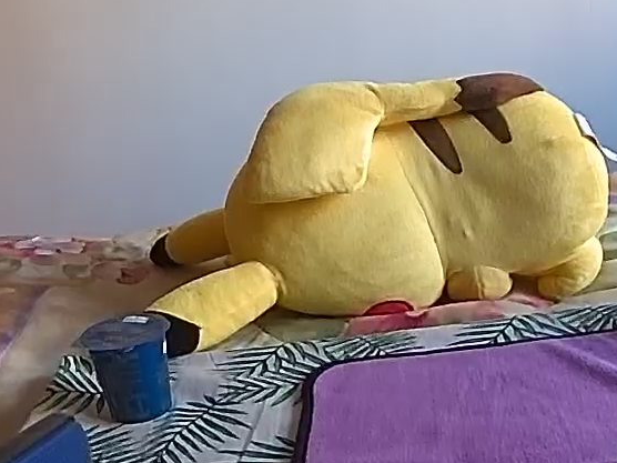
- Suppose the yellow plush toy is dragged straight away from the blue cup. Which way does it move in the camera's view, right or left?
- right
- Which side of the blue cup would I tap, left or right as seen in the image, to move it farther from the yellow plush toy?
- right
